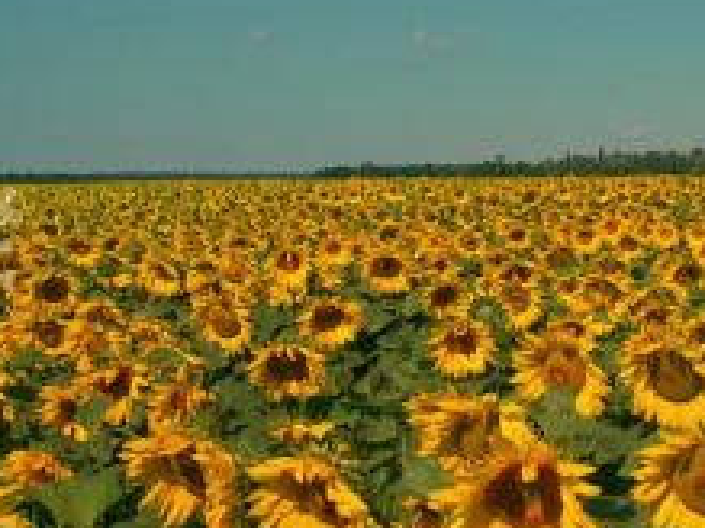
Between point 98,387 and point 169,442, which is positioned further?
point 98,387

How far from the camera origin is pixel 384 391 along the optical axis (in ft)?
27.8

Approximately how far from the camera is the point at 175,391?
254 inches

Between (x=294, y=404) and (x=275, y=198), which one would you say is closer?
(x=294, y=404)

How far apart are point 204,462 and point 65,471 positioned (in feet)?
5.62

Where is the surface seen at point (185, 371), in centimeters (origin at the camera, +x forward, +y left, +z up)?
(697, 96, -64)

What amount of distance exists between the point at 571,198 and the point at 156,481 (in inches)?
969

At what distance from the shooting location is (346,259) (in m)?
14.8

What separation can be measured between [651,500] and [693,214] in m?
20.4

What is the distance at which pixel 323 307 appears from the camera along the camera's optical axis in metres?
9.91

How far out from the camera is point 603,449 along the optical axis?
4734mm

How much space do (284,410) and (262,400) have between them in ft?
1.85

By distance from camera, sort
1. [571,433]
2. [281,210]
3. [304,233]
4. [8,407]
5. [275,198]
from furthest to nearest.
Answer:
1. [275,198]
2. [281,210]
3. [304,233]
4. [8,407]
5. [571,433]

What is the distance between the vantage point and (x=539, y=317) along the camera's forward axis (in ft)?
35.5

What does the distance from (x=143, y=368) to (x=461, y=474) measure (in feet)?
13.9

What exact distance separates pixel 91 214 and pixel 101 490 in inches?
1165

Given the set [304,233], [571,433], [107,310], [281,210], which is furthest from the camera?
[281,210]

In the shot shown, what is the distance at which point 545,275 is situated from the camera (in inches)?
511

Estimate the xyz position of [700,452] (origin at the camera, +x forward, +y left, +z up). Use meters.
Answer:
(3.19, -1.03, -0.56)

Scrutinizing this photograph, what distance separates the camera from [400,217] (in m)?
25.9

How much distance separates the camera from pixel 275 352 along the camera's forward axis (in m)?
7.11

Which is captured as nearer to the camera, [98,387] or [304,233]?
[98,387]

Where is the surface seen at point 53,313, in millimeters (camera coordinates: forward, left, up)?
(10362, 2530, -432)
